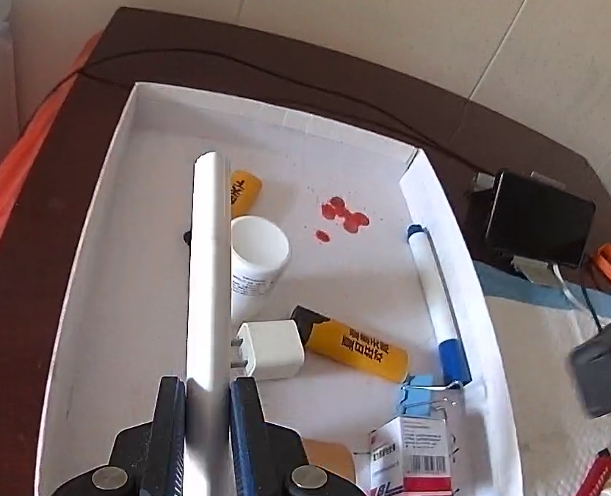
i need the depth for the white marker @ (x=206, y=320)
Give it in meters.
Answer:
Estimated at 0.12 m.
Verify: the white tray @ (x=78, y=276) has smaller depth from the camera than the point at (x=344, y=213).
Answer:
Yes
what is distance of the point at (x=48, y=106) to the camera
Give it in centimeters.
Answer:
It's about 34 cm away.
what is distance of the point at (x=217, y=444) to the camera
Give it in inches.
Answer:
Roughly 4 in from the viewpoint.
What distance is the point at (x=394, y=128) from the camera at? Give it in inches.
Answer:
Around 19 in.
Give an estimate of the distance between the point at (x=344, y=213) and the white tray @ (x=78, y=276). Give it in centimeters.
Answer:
That's roughly 21 cm.
